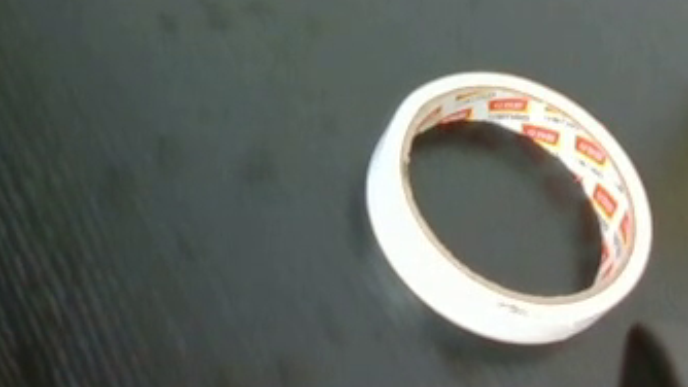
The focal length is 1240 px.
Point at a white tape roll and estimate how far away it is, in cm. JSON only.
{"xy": [528, 108], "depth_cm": 41.5}
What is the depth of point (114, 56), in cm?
40.2
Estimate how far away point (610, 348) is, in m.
0.385
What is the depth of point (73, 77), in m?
0.394
